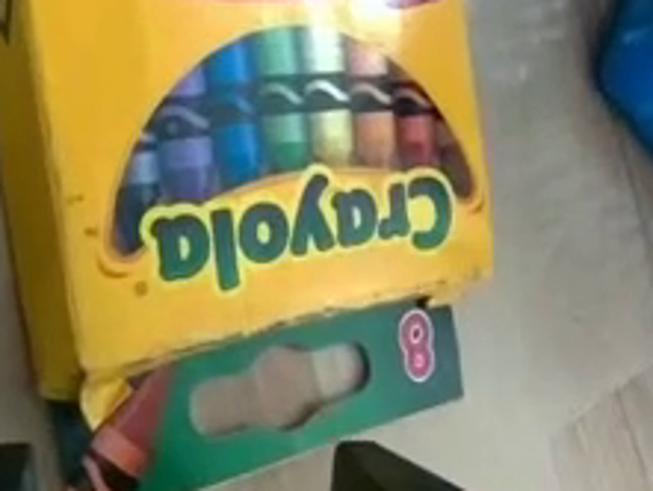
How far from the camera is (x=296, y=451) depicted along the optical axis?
12.9cm

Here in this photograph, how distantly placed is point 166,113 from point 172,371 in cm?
3.1

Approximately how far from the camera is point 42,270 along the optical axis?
0.102 meters

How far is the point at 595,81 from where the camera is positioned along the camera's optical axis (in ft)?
0.585

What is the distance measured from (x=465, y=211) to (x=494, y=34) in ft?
0.108

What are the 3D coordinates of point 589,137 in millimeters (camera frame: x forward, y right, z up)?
(175, 42, 17)

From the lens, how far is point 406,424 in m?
0.144

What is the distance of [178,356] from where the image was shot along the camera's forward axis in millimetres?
112

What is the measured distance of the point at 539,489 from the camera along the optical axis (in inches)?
6.36

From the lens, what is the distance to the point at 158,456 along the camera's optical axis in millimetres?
114

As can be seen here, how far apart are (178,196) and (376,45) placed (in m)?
0.038

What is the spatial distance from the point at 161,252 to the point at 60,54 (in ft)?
0.080

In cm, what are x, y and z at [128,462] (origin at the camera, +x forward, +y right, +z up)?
(11.1, -2.3, -2.6)

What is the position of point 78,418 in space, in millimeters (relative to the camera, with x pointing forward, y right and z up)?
(106, -28, -20)

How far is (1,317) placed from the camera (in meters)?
0.100

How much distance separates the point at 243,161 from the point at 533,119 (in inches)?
2.53

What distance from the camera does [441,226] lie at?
0.462ft

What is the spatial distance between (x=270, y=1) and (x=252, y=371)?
46 mm
